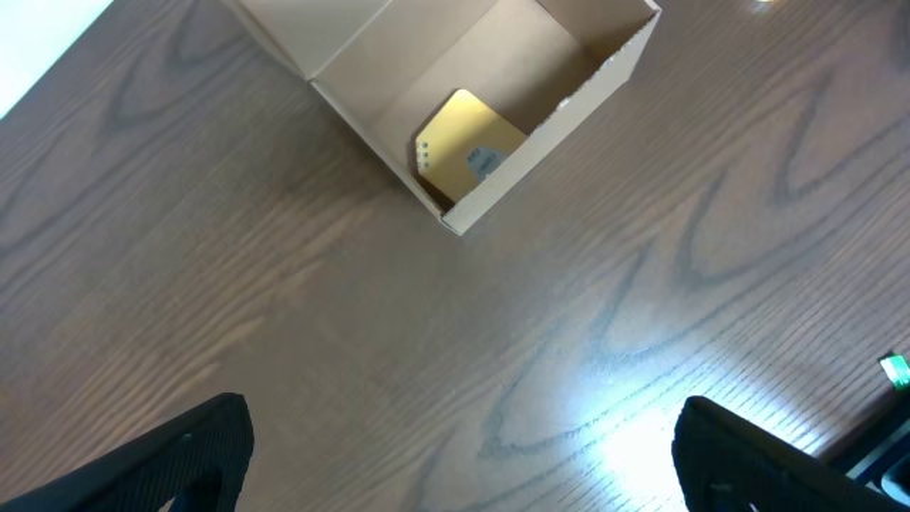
For pointing at the box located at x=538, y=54, the required shift in the wrist image is up.
The lateral shift required before the jaws line up with the box is 6.9 cm right.
As far as I can tell, the box is 39.5 cm from the camera.
The distance from the fingertips to the yellow notepad is 31.6 cm.
